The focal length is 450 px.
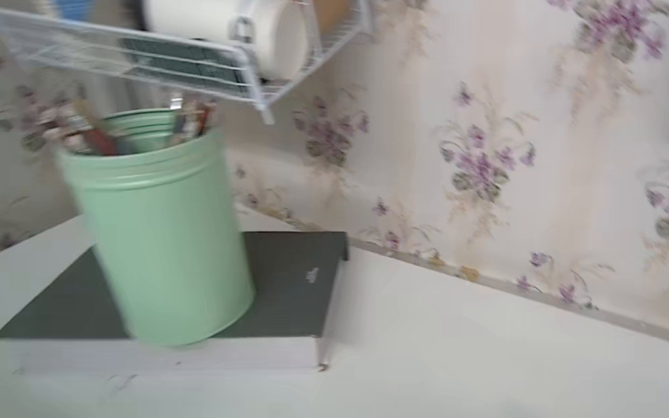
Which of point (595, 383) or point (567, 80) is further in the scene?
point (567, 80)

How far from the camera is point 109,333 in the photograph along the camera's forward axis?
44.5 centimetres

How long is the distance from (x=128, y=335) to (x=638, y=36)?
523mm

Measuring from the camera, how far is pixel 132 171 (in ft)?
1.157

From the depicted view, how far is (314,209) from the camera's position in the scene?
26.76 inches

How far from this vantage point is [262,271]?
19.65 inches

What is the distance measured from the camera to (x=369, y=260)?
0.574m

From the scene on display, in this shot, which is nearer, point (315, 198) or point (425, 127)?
point (425, 127)

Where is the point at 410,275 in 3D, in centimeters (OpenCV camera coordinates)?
(9.5, 7.5, 54.1)

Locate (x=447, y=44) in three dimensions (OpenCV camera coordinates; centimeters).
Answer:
(12.6, -16.6, 48.8)

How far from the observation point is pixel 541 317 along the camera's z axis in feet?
1.485

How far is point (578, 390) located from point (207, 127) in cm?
37.7

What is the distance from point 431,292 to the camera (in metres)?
0.508

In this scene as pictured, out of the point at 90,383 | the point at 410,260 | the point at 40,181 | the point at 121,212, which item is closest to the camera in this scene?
the point at 121,212

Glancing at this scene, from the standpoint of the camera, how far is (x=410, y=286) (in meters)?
0.521

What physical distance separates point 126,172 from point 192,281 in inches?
3.68

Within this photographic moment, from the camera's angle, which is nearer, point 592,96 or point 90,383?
point 592,96

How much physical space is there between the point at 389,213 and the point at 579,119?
266mm

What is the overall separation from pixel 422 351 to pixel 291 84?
0.263 m

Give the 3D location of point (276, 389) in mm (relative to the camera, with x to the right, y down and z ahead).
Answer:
(-47, 151, 420)

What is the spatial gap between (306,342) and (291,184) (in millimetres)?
308

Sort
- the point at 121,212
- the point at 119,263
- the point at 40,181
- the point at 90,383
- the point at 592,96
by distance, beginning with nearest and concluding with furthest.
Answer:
the point at 121,212 < the point at 119,263 < the point at 592,96 < the point at 90,383 < the point at 40,181

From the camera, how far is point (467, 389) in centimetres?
38.7
